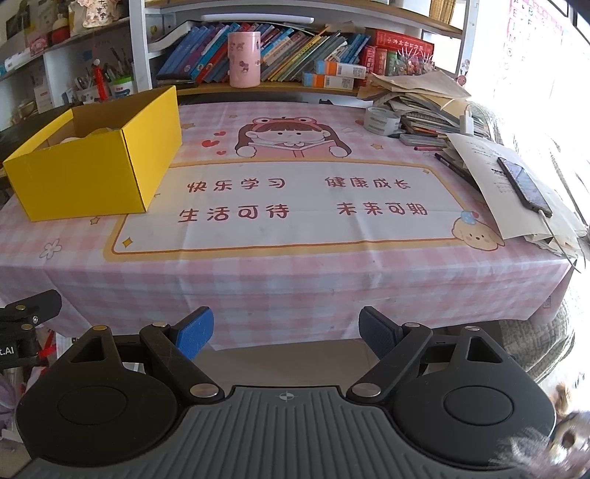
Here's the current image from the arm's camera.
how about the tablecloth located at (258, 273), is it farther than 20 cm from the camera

Yes

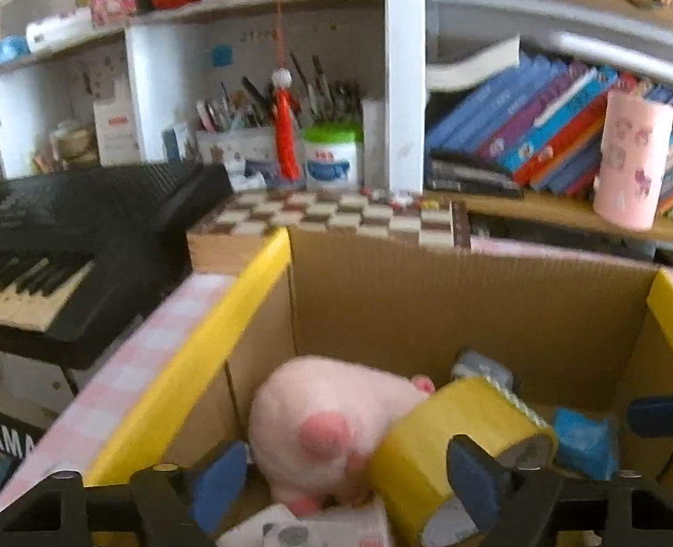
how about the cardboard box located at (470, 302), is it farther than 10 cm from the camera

Yes

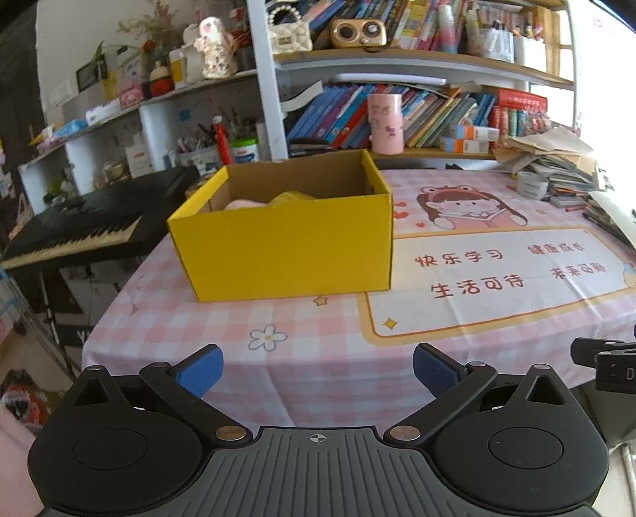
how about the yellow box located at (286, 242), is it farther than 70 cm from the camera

No

